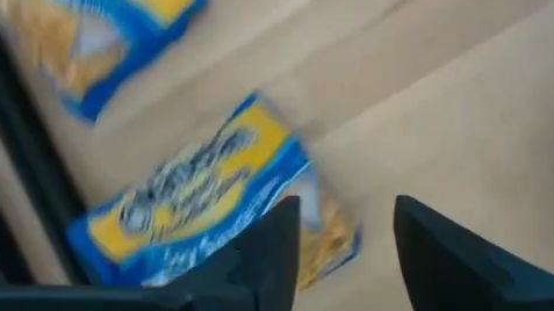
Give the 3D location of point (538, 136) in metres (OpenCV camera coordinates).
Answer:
(0.163, -0.012, 0.220)

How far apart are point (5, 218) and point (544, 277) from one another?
0.305 meters

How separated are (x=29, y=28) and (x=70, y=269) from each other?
15.9 centimetres

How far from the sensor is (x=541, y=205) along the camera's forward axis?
0.217 meters

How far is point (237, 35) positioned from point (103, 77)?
0.091 m

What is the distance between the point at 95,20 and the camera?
9.95 inches

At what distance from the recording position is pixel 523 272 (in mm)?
60

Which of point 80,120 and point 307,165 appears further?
point 80,120

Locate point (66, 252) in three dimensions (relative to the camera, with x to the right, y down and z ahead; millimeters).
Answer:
(-133, 62, 253)

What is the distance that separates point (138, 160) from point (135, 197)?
0.98 inches

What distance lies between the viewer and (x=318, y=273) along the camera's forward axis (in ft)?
0.746

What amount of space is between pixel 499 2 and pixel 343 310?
0.220 metres

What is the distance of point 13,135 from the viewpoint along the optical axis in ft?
0.862

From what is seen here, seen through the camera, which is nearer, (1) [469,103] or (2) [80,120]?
(1) [469,103]

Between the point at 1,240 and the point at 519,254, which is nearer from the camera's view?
the point at 519,254

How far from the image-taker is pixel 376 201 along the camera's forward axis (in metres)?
0.230

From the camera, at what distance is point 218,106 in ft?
0.812

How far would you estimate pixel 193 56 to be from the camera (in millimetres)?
252

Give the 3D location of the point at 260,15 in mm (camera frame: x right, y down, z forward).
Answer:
(-10, -93, 248)

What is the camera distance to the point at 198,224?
0.766 ft

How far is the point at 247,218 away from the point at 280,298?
0.149 metres
